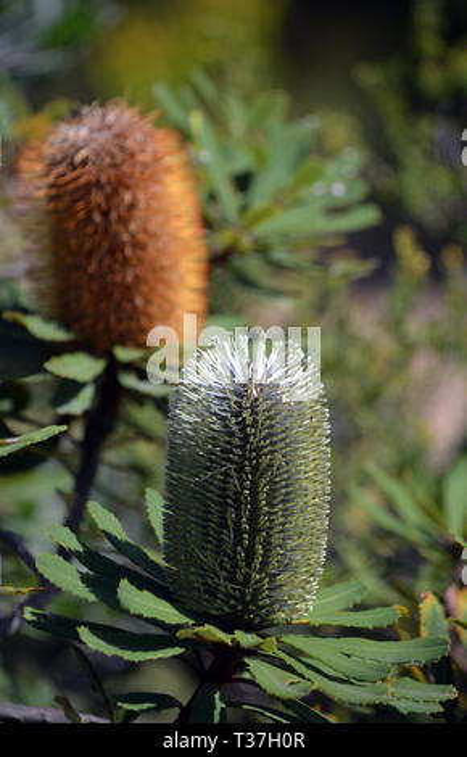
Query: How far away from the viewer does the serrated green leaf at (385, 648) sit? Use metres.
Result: 0.515 metres
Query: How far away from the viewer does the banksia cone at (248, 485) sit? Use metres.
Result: 0.511 metres
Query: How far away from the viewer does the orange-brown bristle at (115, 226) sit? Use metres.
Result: 0.624 metres
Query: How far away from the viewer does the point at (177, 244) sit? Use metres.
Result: 0.653 metres
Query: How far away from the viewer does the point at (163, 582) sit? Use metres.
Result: 0.537 metres
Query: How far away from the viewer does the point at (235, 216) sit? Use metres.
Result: 0.727 metres
